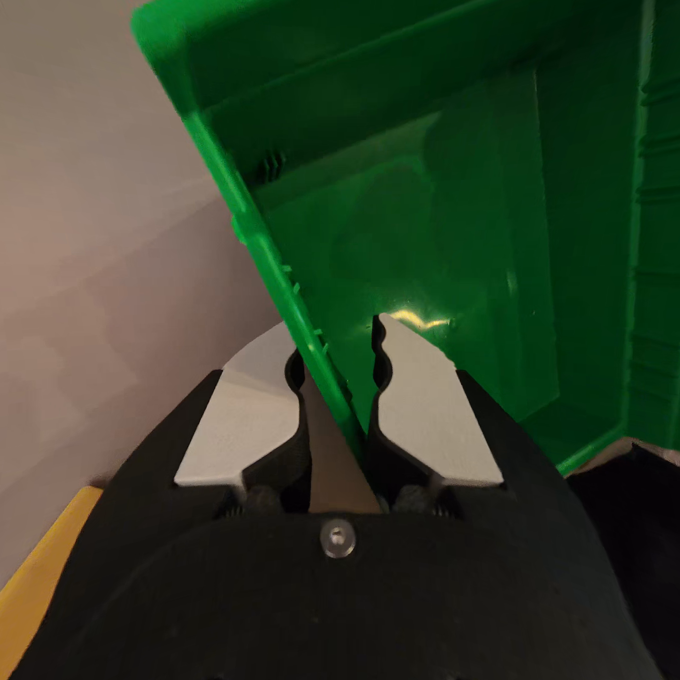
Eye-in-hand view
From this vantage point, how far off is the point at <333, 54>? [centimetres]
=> 7.4cm.
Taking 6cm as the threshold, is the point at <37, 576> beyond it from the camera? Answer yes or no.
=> Yes.
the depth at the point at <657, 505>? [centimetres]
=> 29.4cm.
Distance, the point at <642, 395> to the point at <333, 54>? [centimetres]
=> 28.0cm.
